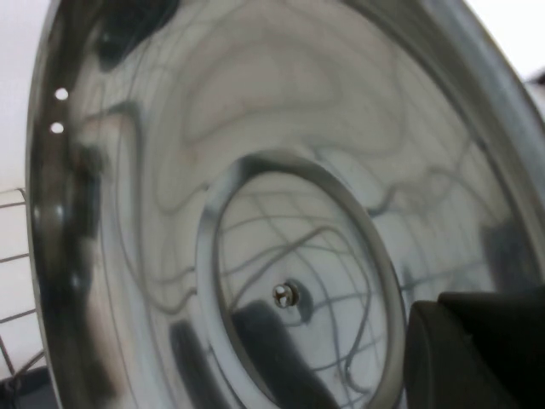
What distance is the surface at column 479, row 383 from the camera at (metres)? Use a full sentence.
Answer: The surface at column 479, row 383 has a depth from the camera of 0.078 metres.
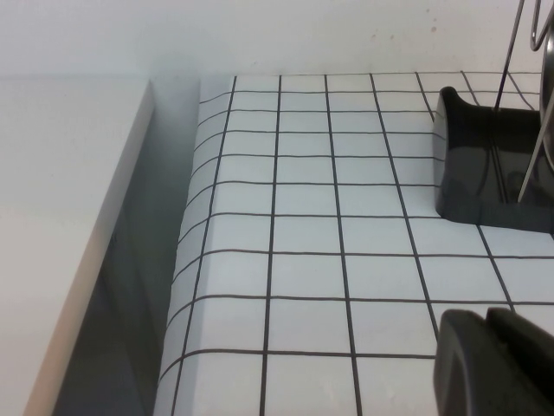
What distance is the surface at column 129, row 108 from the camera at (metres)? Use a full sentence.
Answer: The surface at column 129, row 108 has a depth from the camera of 0.532 metres.
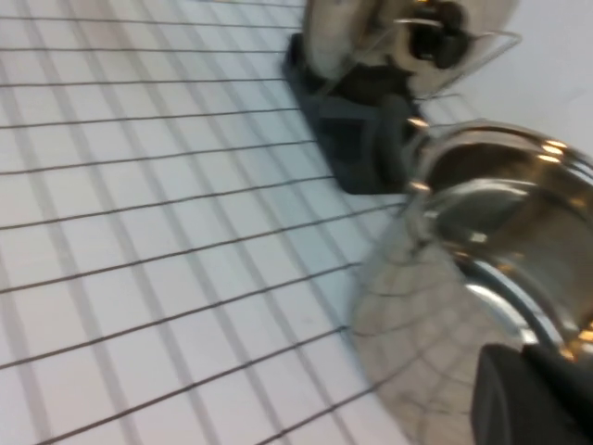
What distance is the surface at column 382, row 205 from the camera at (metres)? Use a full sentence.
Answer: The surface at column 382, row 205 has a depth from the camera of 0.540 metres.
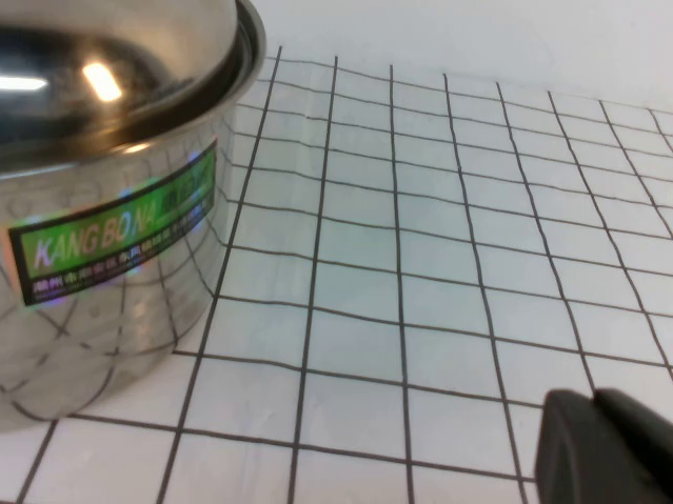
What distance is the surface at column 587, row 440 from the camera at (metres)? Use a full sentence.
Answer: The surface at column 587, row 440 has a depth from the camera of 0.094 metres.
